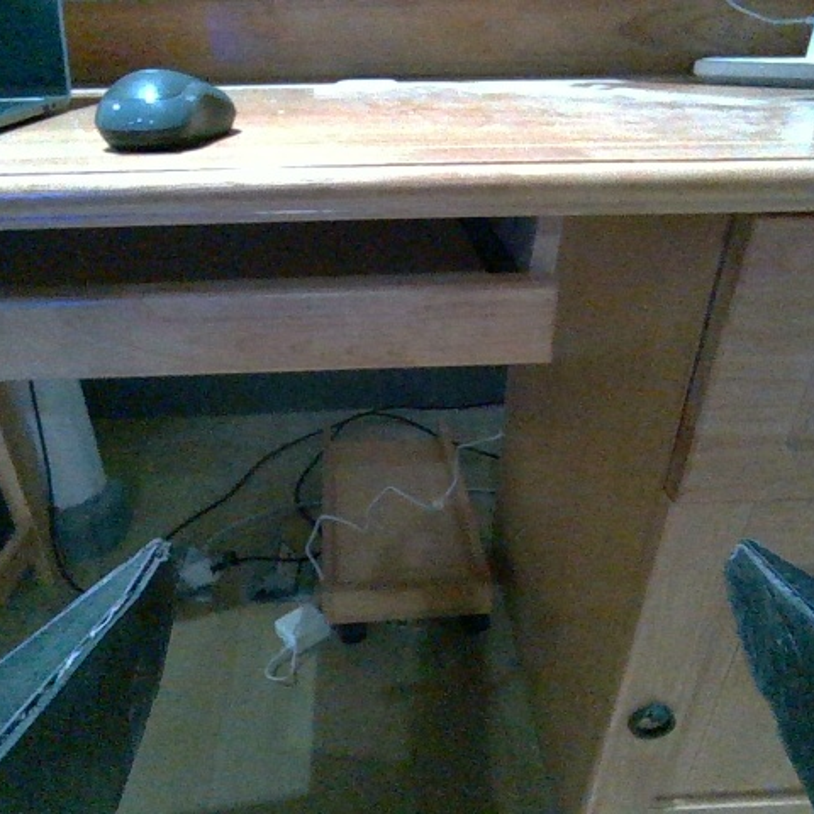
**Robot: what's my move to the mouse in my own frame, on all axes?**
For the jaws to reach the mouse, they need to travel 0.132 m left, 0.032 m up and 0.313 m forward.

